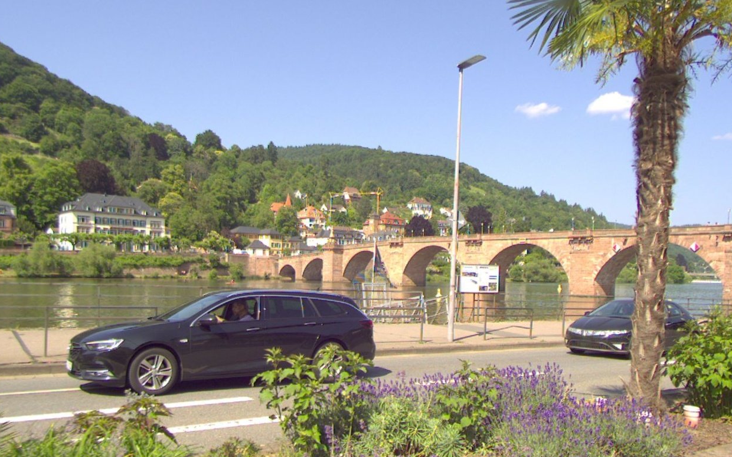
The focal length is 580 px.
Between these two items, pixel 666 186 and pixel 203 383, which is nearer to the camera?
pixel 666 186

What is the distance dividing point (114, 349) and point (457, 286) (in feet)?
50.8

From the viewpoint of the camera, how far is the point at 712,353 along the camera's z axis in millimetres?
5674

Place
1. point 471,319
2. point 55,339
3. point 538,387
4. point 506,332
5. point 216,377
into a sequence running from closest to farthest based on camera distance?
point 538,387 → point 216,377 → point 55,339 → point 506,332 → point 471,319

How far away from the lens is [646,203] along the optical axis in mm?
5167

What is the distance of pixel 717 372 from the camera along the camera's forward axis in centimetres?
572

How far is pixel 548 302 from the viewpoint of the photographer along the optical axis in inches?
969

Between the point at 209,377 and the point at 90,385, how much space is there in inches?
69.6

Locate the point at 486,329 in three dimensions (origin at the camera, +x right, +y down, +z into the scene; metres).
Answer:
(3.69, 3.00, 18.00)

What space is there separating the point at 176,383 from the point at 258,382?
120 centimetres

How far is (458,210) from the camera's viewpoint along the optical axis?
51.6ft

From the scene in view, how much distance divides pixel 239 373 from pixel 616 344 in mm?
9330

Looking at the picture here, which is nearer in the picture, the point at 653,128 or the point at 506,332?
the point at 653,128

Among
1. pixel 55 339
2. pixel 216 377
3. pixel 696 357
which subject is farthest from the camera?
pixel 55 339

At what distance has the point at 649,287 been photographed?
5124 mm

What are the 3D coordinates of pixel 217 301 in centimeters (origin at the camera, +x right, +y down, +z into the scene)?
(-222, 104, 849)

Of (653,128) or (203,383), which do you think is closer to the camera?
(653,128)

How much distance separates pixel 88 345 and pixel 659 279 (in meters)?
6.85

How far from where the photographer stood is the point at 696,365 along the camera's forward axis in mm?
5755

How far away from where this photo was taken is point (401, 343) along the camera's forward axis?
1380cm

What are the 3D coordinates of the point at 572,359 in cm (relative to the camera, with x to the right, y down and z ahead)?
(446, 277, 1275)

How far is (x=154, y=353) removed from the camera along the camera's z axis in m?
7.71

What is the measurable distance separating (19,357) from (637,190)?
31.1 ft
